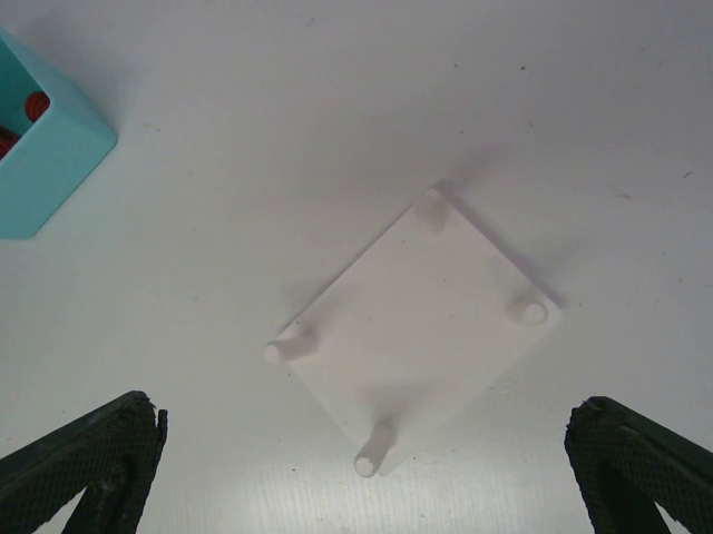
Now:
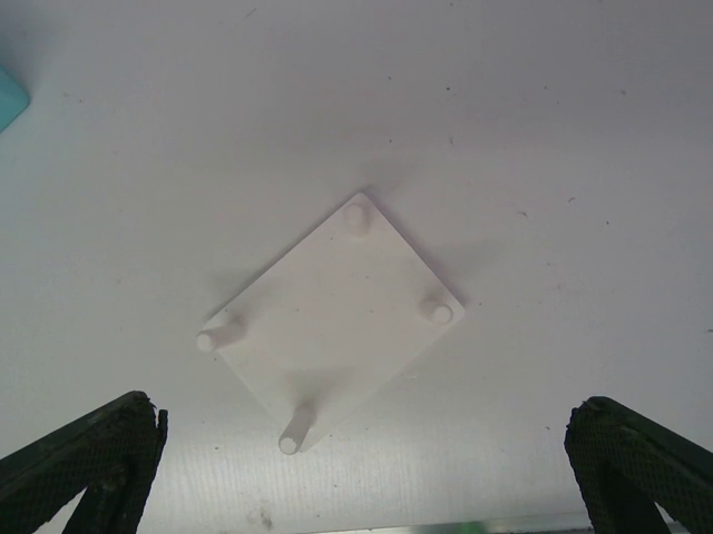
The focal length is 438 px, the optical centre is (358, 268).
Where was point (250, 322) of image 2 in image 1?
[322, 334]
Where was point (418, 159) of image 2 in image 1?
[494, 148]
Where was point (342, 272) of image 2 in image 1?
[417, 276]
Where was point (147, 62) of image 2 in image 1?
[215, 85]
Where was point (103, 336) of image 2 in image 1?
[182, 353]
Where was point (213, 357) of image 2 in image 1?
[287, 373]
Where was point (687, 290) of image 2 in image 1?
out of view
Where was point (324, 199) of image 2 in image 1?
[394, 200]
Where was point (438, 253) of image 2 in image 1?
[525, 249]
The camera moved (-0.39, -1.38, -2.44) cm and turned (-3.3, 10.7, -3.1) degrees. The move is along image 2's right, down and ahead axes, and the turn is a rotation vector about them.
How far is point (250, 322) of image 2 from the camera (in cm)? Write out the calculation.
Match in image 1: (322, 334)
Lens distortion: small
Without the rotation = (322, 334) rotated by (3.3, -10.7, 3.1) degrees = (235, 306)
Disparity in y = 306 - 322 = -16 px
Pixels from centre = 306 - 268 = 38 px
Depth = (focal length * move down - pixels from centre * move ahead) / disparity = (438 * (-1.38) - 38 * (-2.44)) / (-16) = (-604.44 - (-92.72)) / (-16) = -511.72 / (-16) = 32.0 cm
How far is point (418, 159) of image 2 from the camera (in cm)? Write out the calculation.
Match in image 1: (494, 148)
Lens distortion: small
Without the rotation = (494, 148) rotated by (3.3, -10.7, 3.1) degrees = (417, 131)
Disparity in y = 131 - 159 = -28 px
Pixels from centre = 131 - 268 = -137 px
Depth = (focal length * move down - pixels from centre * move ahead) / disparity = (438 * (-1.38) - (-137) * (-2.44)) / (-28) = (-604.44 - 334.28) / (-28) = -938.72 / (-28) = 33.5 cm
